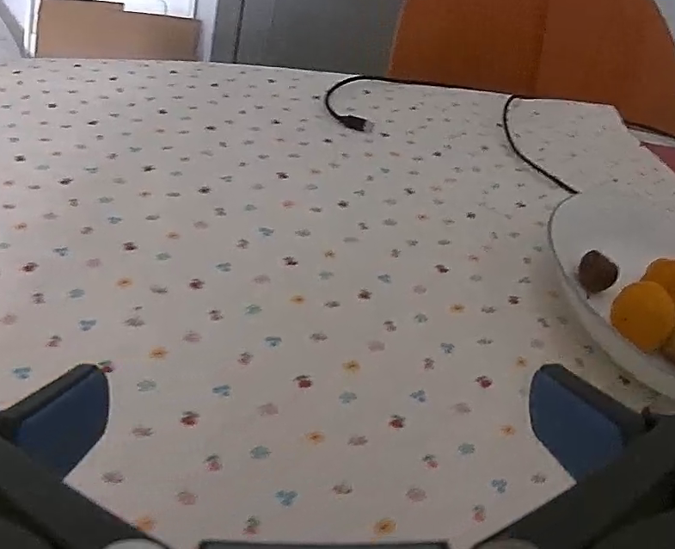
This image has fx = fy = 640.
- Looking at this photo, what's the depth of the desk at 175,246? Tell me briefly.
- I'd estimate 34.4 centimetres.
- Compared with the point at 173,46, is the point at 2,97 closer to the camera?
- Yes.
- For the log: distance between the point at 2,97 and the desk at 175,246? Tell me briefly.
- approx 23.8 centimetres
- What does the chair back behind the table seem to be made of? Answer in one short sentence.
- It seems to be made of wood.
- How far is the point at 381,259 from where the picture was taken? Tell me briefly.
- Maybe 37.2 centimetres.
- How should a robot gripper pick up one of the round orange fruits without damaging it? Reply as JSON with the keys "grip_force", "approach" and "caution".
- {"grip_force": "gentle", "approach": "from above, with the fingers on opposite sides of the fruit", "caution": "avoid squeezing hard or knocking the rim of the bowl"}
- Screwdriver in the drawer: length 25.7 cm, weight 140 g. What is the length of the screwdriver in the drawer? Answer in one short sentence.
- The screwdriver is 25.7 cm long.
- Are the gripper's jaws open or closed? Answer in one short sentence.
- The gripper's jaws are open.
